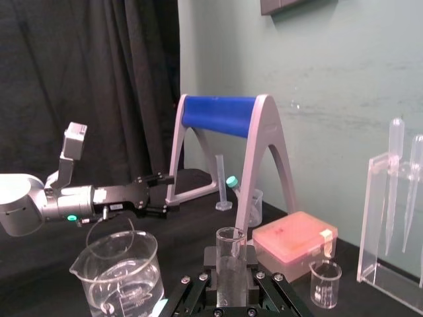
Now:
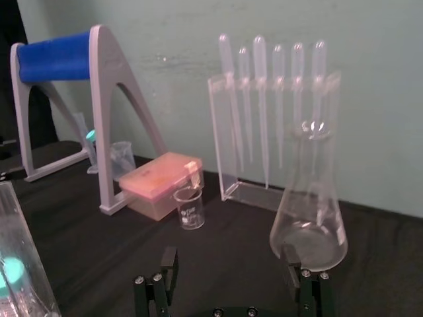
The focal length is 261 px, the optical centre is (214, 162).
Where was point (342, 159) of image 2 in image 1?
out of view
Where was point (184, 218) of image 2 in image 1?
[317, 294]
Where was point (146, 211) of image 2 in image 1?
[275, 270]
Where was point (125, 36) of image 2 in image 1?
[263, 82]
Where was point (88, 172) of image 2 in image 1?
[216, 207]
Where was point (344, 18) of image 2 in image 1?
out of view
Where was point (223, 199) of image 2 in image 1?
[359, 280]
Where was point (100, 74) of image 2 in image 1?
[258, 137]
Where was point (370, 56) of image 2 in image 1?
out of view
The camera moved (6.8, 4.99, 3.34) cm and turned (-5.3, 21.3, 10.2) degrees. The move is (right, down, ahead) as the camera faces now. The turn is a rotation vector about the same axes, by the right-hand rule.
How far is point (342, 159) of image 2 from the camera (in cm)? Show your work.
Same point in image 1: out of view, so can't triangulate
Depth ≈ 61.5 cm
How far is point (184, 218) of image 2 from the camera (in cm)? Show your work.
Same point in image 1: (317, 294)
Lens distortion: small
Without the rotation = (317, 294) rotated by (5.3, -21.3, -10.2) degrees = (231, 246)
Disparity in x = 231 - 184 = 47 px
Pixels from centre = 231 - 214 = 17 px
Depth = (focal length × move right - pixels from centre × move ahead) / disparity = (261 × 6.8 - 17 × 3.34) / 47 = (1774.8 - 56.78) / 47 = 1718.02 / 47 = 36.6 cm
